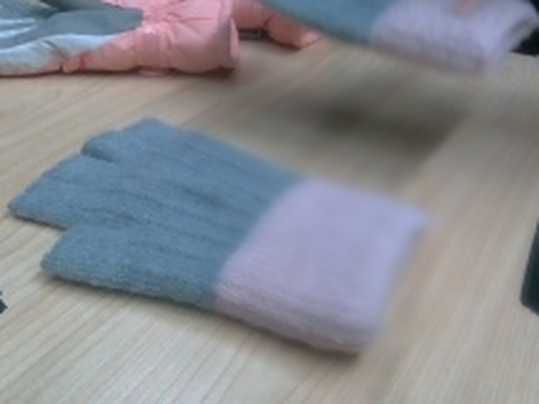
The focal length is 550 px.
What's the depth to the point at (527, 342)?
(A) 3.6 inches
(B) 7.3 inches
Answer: B
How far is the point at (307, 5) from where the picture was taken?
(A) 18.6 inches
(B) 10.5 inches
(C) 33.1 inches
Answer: B
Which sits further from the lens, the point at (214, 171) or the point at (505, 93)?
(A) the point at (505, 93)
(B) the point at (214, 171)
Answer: A
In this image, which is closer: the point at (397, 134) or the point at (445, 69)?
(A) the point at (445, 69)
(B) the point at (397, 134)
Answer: A
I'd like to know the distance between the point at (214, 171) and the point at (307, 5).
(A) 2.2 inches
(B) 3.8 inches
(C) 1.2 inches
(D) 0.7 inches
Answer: B
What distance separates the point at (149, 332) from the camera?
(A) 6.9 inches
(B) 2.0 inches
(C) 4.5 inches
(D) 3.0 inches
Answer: A
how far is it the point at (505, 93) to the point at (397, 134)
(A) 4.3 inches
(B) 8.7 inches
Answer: A
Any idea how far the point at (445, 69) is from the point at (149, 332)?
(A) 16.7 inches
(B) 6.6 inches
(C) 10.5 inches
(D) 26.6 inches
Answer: B
